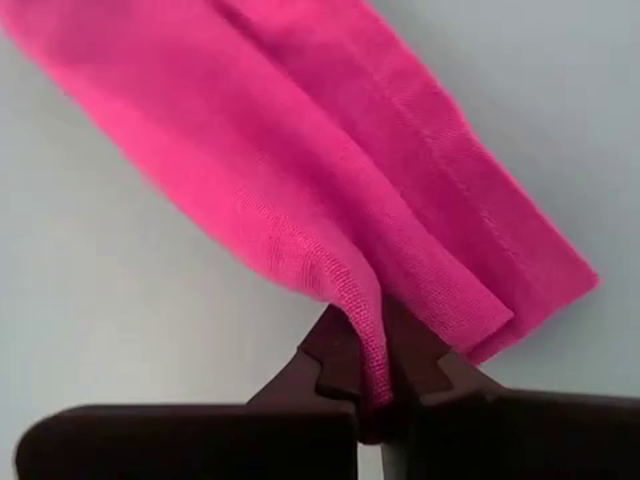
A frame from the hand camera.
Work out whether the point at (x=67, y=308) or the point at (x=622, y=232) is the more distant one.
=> the point at (x=67, y=308)
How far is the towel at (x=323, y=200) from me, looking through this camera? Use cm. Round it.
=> 12cm
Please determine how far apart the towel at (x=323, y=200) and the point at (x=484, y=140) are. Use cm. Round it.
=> 5cm
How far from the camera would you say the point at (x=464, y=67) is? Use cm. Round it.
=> 13cm
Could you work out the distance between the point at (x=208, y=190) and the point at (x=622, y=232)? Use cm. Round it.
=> 11cm
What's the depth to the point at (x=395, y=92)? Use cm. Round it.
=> 13cm
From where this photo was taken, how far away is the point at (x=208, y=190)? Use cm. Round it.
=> 13cm
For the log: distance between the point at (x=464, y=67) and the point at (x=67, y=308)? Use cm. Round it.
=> 21cm
